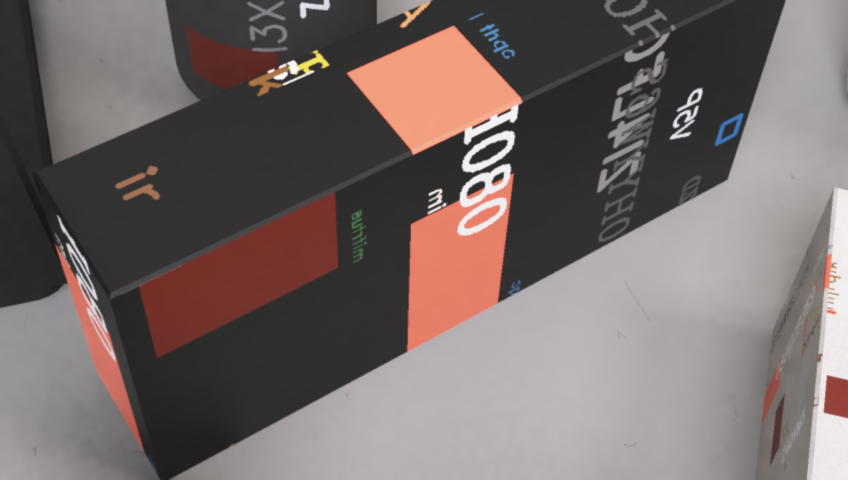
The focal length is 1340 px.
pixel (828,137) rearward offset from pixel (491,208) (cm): 7.9
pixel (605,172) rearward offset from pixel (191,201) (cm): 6.7
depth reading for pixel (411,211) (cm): 30.7
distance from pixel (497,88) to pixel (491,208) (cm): 3.6
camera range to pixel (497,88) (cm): 30.3
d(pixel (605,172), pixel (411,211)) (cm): 6.5
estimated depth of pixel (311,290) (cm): 30.7
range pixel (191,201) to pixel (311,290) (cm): 4.0
